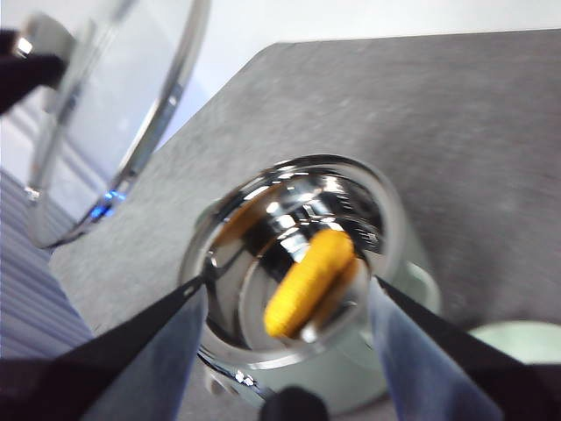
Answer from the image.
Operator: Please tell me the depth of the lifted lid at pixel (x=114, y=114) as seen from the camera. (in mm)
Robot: Roughly 256 millimeters
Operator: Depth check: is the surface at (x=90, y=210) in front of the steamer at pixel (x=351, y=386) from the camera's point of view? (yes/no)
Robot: Yes
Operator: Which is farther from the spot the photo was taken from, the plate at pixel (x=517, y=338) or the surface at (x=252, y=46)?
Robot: The surface at (x=252, y=46)
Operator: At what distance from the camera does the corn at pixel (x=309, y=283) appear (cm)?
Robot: Roughly 39.3 centimeters
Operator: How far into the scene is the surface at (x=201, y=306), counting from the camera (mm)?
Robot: Roughly 122 millimeters
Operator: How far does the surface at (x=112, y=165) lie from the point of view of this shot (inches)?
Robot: Roughly 9.7 inches
